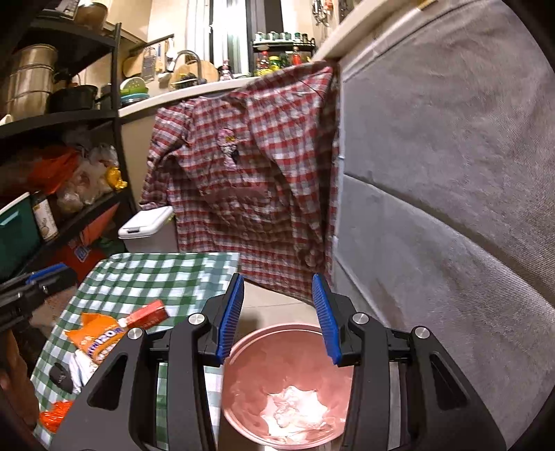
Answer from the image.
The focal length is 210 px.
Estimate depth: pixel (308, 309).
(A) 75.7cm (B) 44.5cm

A

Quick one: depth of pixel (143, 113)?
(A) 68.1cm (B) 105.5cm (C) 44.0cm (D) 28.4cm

A

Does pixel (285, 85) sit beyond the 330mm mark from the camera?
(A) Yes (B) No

A

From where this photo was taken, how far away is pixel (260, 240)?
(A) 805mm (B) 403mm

A

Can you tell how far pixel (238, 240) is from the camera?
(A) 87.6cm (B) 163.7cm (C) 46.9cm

A

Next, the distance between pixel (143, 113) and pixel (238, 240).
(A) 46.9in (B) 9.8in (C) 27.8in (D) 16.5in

C

